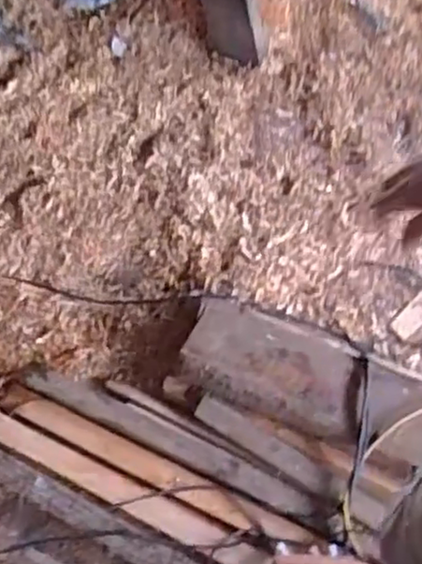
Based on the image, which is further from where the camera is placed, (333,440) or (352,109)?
(352,109)

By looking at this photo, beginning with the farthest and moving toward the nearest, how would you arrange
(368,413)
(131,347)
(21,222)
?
1. (21,222)
2. (131,347)
3. (368,413)

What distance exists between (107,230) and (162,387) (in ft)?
1.608

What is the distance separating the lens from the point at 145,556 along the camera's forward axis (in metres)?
1.313

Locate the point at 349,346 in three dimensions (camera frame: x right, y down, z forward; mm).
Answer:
(321, 152, 1573)

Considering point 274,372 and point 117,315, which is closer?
point 274,372

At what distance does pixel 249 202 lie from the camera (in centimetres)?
184.0

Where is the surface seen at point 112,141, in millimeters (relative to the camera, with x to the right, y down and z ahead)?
(-285, -402, 1951)

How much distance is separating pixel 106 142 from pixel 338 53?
0.737 meters

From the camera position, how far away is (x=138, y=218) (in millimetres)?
1819

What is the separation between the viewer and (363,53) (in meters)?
2.065

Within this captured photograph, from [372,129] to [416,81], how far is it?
0.216 m

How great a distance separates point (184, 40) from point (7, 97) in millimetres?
565

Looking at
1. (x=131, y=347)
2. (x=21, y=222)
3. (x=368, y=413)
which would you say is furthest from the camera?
(x=21, y=222)

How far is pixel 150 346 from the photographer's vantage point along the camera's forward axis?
63.93 inches

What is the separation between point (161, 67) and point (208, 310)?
902 mm

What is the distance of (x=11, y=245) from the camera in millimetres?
1793

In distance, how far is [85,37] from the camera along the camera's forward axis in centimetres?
218.0

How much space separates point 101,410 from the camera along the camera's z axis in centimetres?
153.4

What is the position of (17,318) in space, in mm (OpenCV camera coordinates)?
(-494, 93, 1678)

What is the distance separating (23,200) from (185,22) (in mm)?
775

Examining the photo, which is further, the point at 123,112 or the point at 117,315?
the point at 123,112

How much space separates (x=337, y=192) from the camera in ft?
6.043
